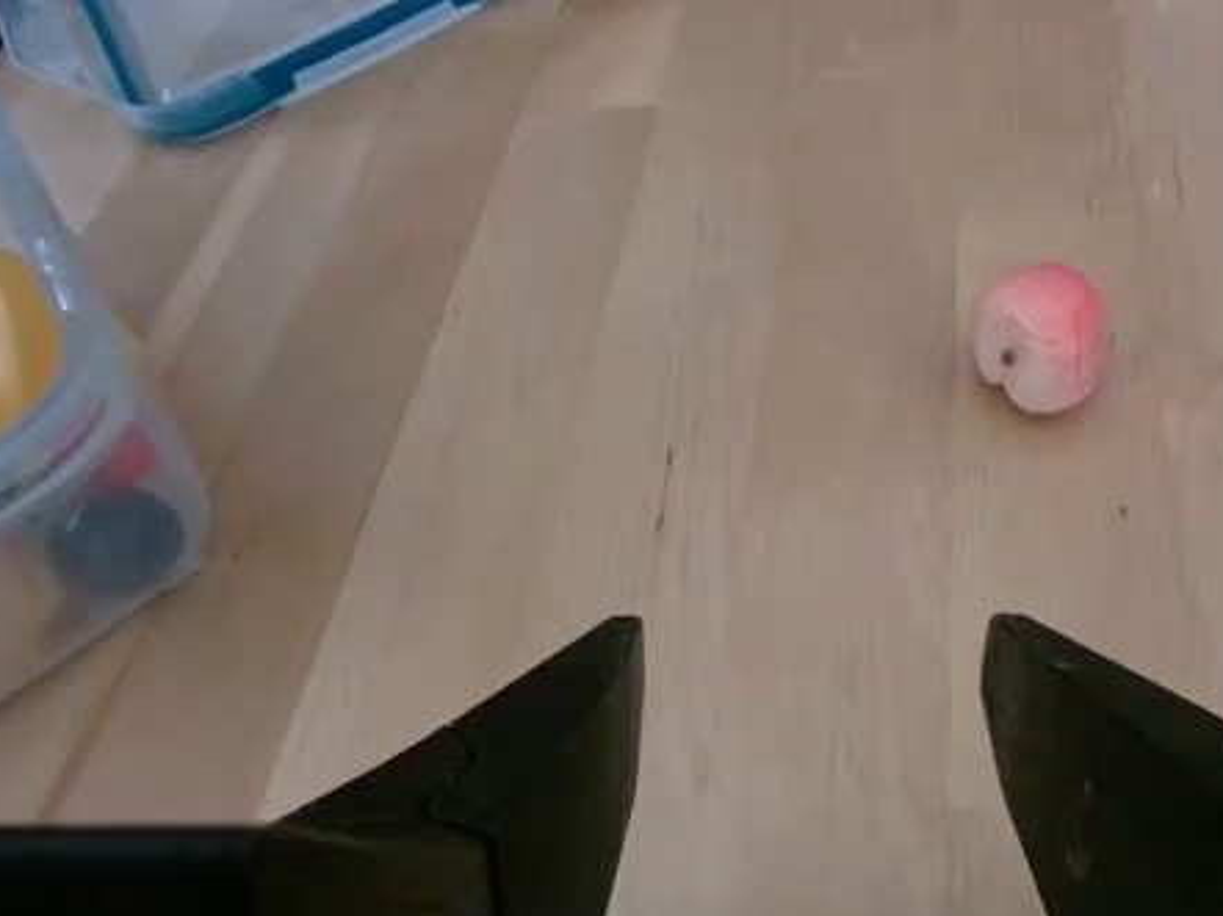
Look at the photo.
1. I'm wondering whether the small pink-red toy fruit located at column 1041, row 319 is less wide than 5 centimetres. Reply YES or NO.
YES
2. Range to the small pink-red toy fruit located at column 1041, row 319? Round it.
about 7 inches
